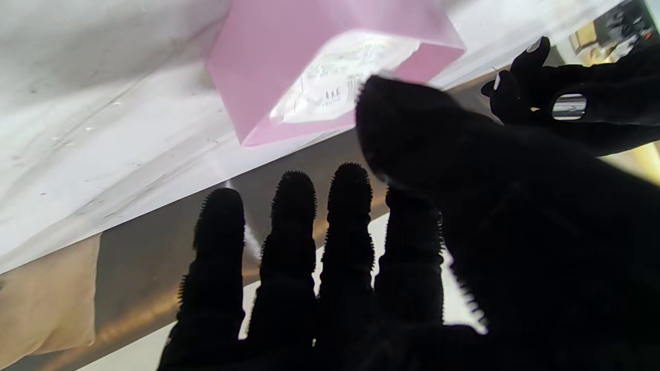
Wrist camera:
Find the distance between the pack located at [289, 72] and the camera.
A) 133 mm
B) 62 mm
C) 287 mm
A
From the viewpoint of this shot, is the surface at [75, 228] under 200 mm away?
A) Yes
B) No
B
Ranking the surface at [88, 349] and the surface at [143, 105] by distance from the camera, which comes out farther?
A) the surface at [88, 349]
B) the surface at [143, 105]
A
Say the depth of the surface at [56, 189].
A) 249 mm
B) 154 mm
A
The surface at [204, 120] — depth?
A) 260 mm
B) 128 mm
A
Measure the straight-line distance from the surface at [143, 105] to the surface at [295, 162].
A) 344 mm
B) 553 mm
A
Which one is deeper in the image, the surface at [169, 55] or the surface at [295, 162]?
A) the surface at [295, 162]
B) the surface at [169, 55]
A
